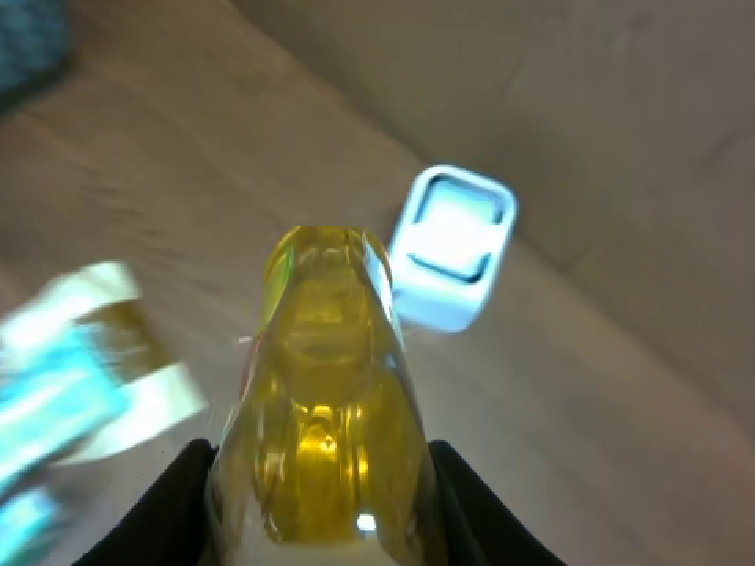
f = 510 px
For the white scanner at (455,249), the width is 93 mm.
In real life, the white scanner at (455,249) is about 141 mm long.
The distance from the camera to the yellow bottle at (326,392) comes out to 89 mm.
